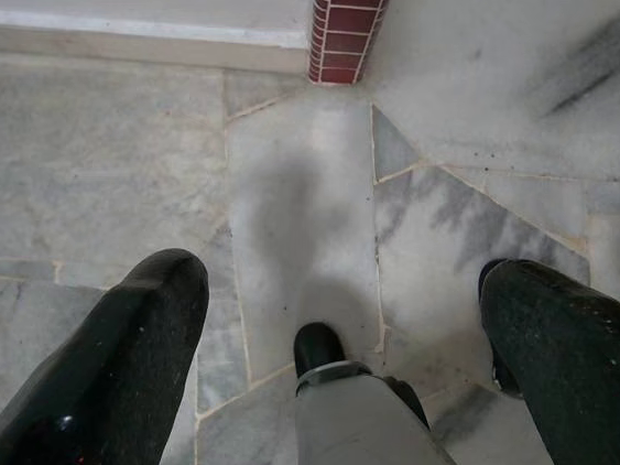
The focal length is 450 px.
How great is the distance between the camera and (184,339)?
3.46 inches

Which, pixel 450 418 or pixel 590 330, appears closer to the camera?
pixel 590 330

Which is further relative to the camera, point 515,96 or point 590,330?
point 515,96

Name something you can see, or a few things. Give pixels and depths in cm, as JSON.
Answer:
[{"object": "marble floor", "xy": [313, 182], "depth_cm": 65.0}]

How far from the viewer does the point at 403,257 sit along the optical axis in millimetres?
650

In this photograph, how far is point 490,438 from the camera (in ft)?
2.116

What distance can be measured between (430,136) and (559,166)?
0.202m

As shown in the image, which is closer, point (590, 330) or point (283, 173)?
point (590, 330)

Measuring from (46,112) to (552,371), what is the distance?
740mm

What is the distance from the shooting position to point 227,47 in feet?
1.916

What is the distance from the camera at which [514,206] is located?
2.152ft

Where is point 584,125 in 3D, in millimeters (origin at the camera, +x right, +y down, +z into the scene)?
(412, -161, 662)

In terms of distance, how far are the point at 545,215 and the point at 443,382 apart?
0.291 metres

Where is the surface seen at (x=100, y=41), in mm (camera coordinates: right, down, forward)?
(-276, -252, 592)

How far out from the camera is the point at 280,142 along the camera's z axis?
65.1cm

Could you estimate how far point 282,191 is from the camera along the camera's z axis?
65.0 centimetres

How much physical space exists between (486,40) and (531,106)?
119mm

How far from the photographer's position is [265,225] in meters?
0.648
